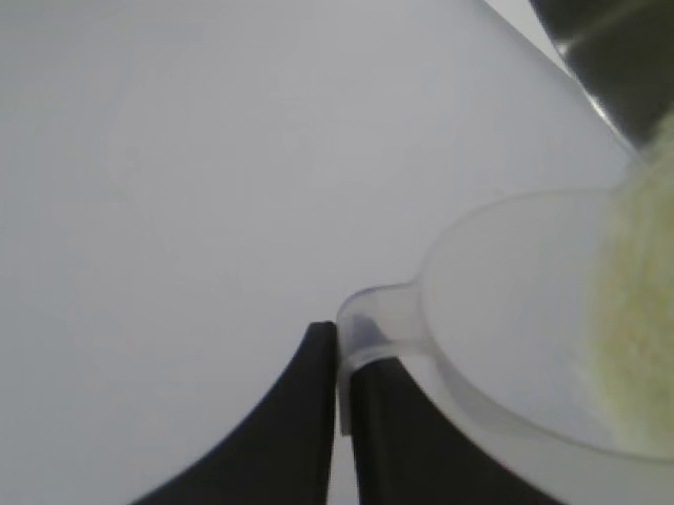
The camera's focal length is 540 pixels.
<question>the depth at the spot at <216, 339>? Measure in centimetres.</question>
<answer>40.9 cm</answer>
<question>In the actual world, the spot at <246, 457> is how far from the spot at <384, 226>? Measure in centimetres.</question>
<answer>36.6 cm</answer>
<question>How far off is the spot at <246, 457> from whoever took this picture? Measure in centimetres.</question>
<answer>7.0 cm</answer>
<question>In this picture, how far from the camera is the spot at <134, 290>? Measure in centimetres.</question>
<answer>41.7 cm</answer>
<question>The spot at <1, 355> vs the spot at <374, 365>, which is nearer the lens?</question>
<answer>The spot at <374, 365></answer>
